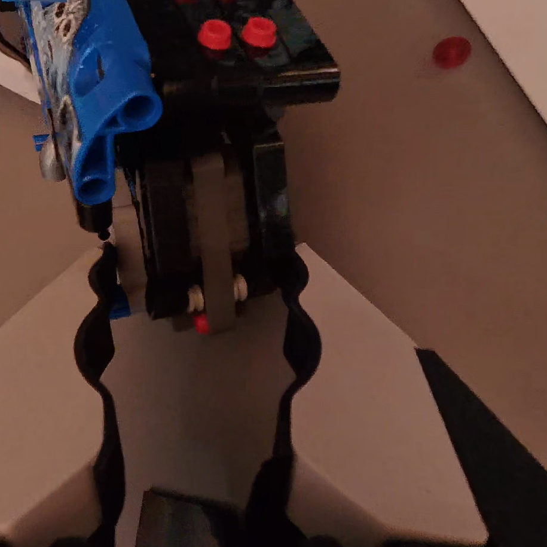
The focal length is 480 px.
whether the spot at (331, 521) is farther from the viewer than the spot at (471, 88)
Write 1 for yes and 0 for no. 0
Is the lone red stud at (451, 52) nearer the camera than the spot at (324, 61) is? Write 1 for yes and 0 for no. 0
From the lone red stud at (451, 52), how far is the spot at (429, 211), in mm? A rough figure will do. 56
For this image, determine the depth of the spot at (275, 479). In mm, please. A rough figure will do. 148
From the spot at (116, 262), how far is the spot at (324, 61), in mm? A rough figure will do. 67
